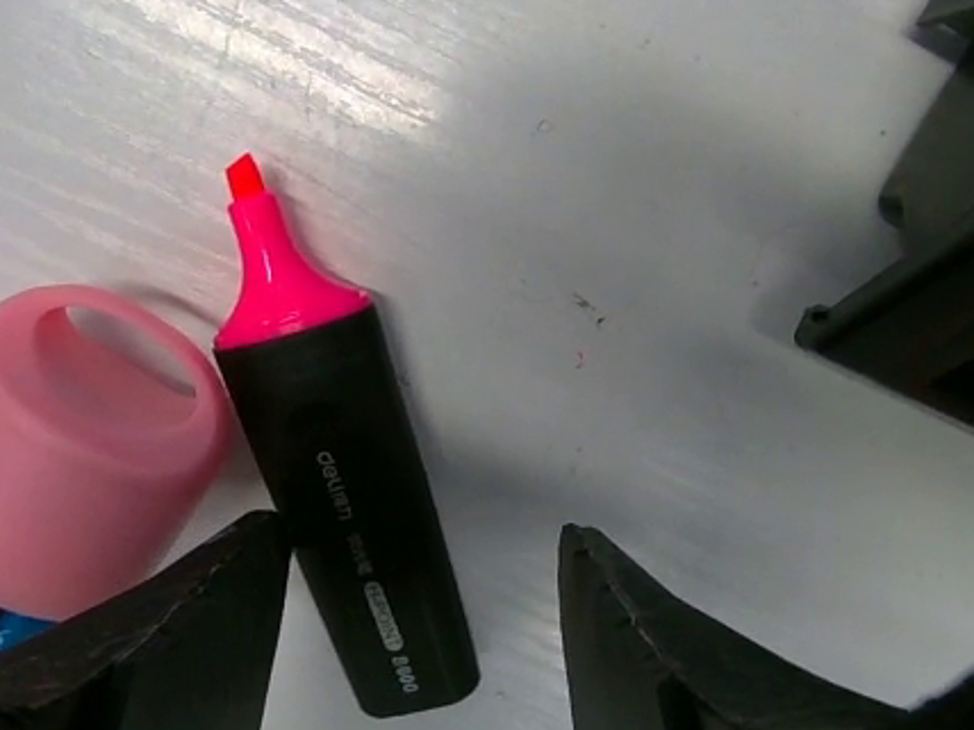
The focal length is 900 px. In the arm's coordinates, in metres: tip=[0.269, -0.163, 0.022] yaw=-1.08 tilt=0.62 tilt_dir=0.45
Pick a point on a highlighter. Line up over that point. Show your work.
Highlighter: at (303, 355)
Going straight down, the gripper lands at: (416, 542)
Error right in the image ≈ -0.017 m
Error up in the image ≈ 0.032 m
Image right, in the arm's axes = (cos(yaw), sin(yaw)) = (cos(-1.08), sin(-1.08)) = (0.471, -0.882)
Image up, in the arm's axes = (-sin(yaw), cos(yaw)) = (0.882, 0.471)
Move = error right × image right + error up × image up = -0.017 × (0.471, -0.882) + 0.032 × (0.882, 0.471) = (0.020, 0.030) m
Goal = tip + move = (0.269, -0.163) + (0.020, 0.030) = (0.289, -0.133) m
Distance to move = √(0.020² + 0.030²) = 0.036 m
Lined up before the move (within 0.02 m)? 0.036 ≥ 0.02, so no
